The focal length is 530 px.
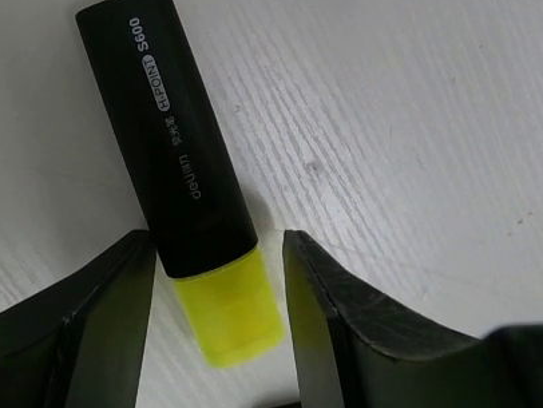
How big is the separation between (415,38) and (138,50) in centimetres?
8.2

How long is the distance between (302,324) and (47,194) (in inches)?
3.06

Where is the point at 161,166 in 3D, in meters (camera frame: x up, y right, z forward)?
(0.010, -0.028, 0.131)

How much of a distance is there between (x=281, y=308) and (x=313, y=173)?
45mm

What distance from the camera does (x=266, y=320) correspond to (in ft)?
0.502

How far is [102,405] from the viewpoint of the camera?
9.6 cm

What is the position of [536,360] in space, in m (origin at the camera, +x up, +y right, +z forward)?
(-0.010, 0.017, 0.034)

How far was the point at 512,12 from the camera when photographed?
0.532ft

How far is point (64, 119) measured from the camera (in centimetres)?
13.3

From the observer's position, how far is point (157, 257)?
0.152m

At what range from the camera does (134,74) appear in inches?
4.87

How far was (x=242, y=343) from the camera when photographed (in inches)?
5.93

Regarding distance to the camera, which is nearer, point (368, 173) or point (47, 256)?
point (47, 256)

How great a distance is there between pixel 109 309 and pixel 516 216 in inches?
5.73

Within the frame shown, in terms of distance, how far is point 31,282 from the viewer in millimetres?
144

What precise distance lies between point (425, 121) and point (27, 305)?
0.412ft

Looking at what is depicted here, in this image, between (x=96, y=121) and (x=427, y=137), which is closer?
(x=96, y=121)

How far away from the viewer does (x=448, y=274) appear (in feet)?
0.607

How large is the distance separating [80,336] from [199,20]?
89 millimetres

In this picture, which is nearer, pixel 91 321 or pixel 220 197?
pixel 91 321

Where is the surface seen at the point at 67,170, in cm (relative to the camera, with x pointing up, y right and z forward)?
(0.9, -5.5, 13.7)

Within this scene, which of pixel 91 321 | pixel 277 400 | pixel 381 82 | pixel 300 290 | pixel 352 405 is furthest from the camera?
pixel 277 400

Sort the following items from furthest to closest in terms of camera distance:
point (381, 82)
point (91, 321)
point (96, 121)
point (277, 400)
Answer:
point (277, 400) > point (381, 82) > point (96, 121) > point (91, 321)
